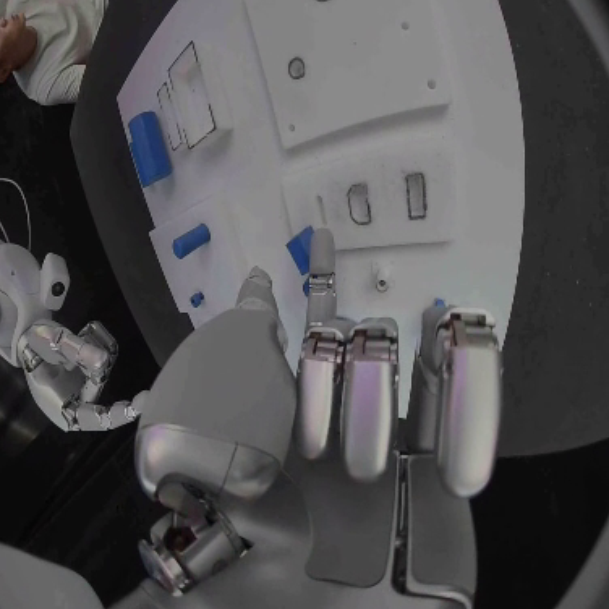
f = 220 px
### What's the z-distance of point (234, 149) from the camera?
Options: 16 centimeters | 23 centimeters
16 centimeters

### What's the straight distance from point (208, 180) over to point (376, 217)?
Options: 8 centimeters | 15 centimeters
15 centimeters

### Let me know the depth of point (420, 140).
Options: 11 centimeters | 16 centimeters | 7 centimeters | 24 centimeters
11 centimeters

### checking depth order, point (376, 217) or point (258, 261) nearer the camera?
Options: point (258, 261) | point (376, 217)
point (376, 217)

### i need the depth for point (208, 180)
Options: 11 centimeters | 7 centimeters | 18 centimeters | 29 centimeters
18 centimeters

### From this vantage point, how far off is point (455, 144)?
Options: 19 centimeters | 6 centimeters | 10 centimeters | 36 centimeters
10 centimeters

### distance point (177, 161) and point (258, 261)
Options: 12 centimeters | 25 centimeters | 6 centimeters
12 centimeters

